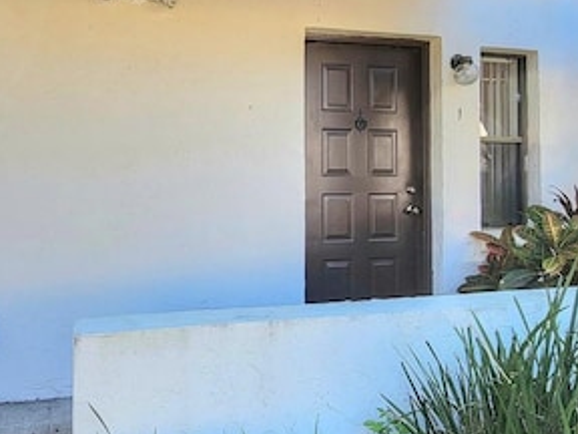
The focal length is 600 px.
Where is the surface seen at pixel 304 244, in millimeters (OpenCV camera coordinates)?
(77, 190, 4420)

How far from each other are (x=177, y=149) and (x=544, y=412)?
2.58 m

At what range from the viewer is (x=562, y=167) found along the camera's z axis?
5305 mm

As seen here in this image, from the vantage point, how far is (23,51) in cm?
350

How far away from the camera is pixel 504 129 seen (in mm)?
5296

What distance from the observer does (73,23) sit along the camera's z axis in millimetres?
3624

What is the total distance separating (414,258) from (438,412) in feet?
8.29

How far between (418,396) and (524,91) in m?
3.47

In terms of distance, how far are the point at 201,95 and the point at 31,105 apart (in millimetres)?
1130

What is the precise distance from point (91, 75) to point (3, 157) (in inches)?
30.3

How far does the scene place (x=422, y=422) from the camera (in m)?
2.62

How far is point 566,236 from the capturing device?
4448 millimetres

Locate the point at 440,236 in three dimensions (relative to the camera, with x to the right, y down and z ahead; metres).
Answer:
(1.10, 0.14, 4.81)

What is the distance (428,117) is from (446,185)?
1.80 ft

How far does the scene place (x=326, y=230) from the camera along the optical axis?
4.60m

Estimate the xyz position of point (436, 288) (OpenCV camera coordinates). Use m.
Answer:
(1.07, 0.53, 4.85)

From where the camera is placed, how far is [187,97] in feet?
13.0

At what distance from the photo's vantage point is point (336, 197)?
463 cm
